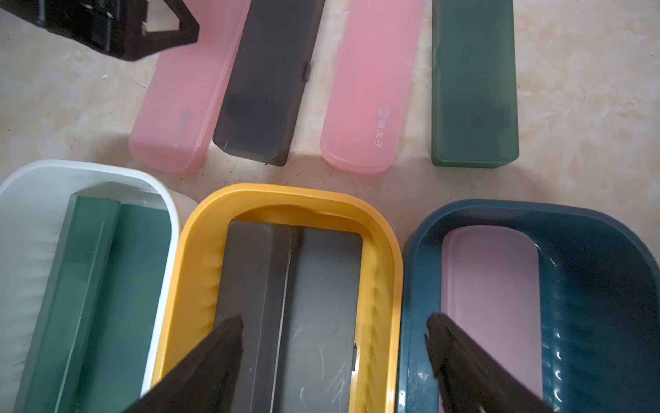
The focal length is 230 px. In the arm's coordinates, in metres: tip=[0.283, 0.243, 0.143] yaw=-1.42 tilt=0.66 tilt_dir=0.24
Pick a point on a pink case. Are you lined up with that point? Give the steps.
Pink case: at (365, 114)
Where the gripper would land, going straight down: (346, 293)
Offset right in the image ≈ 0.020 m
Offset up in the image ≈ 0.159 m
Image right, in the arm's axes = (cos(yaw), sin(yaw)) = (cos(-1.42), sin(-1.42)) = (0.150, -0.989)
Image up, in the arm's axes = (-sin(yaw), cos(yaw)) = (0.989, 0.150)
Move = offset right × image right + offset up × image up = 0.020 × (0.150, -0.989) + 0.159 × (0.989, 0.150) = (0.160, 0.004) m
New position = tip + move = (0.283, 0.243) + (0.160, 0.004) = (0.443, 0.247) m
Distance to move = √(0.160² + 0.004²) = 0.160 m
Lined up (within 0.02 m)? 0.160 ≥ 0.02, so no
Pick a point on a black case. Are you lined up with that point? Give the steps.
Black case: at (255, 126)
Where the gripper would land, going straight down: (346, 293)
Offset right in the image ≈ -0.088 m
Offset up in the image ≈ 0.144 m
Image right, in the arm's axes = (cos(yaw), sin(yaw)) = (cos(-1.42), sin(-1.42)) = (0.150, -0.989)
Image up, in the arm's axes = (-sin(yaw), cos(yaw)) = (0.989, 0.150)
Move = offset right × image right + offset up × image up = -0.088 × (0.150, -0.989) + 0.144 × (0.989, 0.150) = (0.129, 0.109) m
New position = tip + move = (0.283, 0.243) + (0.129, 0.109) = (0.412, 0.352) m
Distance to move = √(0.129² + 0.109²) = 0.169 m
Lined up (within 0.02 m)? 0.169 ≥ 0.02, so no
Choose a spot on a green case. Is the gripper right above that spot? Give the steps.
Green case: at (475, 106)
Where the gripper would land, going straight down: (346, 293)
Offset right in the image ≈ 0.124 m
Offset up in the image ≈ 0.160 m
Image right, in the arm's axes = (cos(yaw), sin(yaw)) = (cos(-1.42), sin(-1.42)) = (0.150, -0.989)
Image up, in the arm's axes = (-sin(yaw), cos(yaw)) = (0.989, 0.150)
Move = offset right × image right + offset up × image up = 0.124 × (0.150, -0.989) + 0.160 × (0.989, 0.150) = (0.177, -0.099) m
New position = tip + move = (0.283, 0.243) + (0.177, -0.099) = (0.460, 0.144) m
Distance to move = √(0.177² + (-0.099)²) = 0.203 m
Lined up (within 0.02 m)? 0.203 ≥ 0.02, so no
